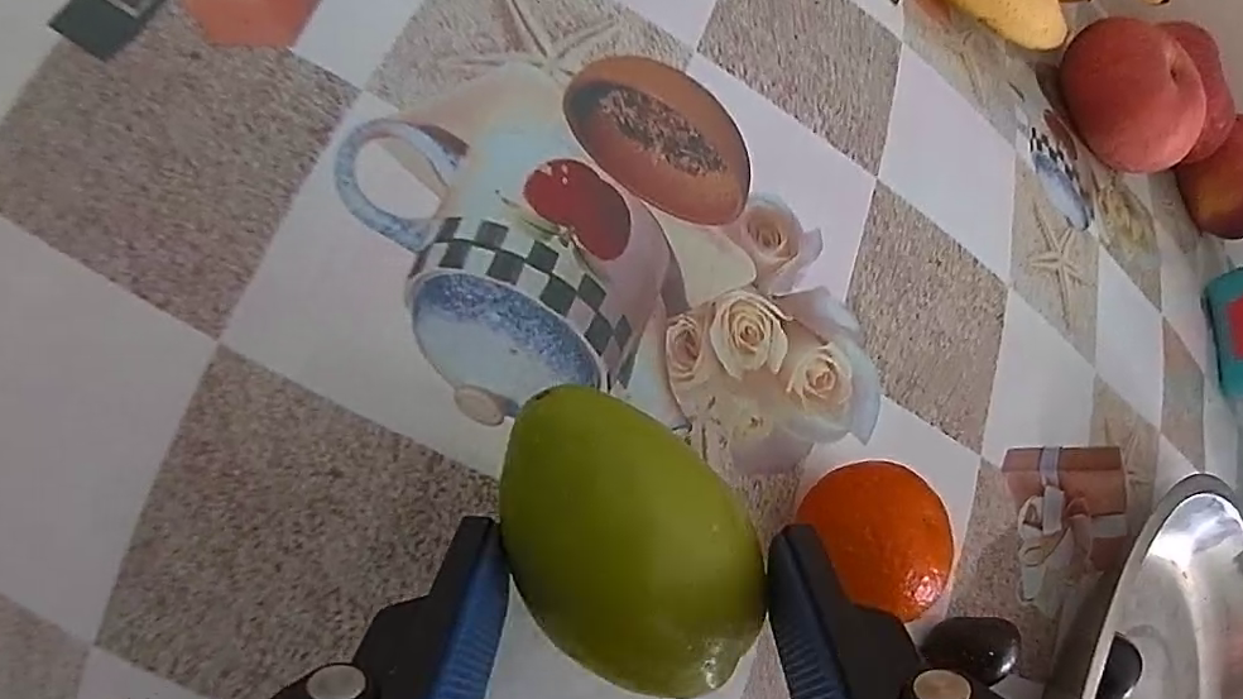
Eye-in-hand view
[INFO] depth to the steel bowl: 11.1 inches.
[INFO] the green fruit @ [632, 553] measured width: 1.8 inches.
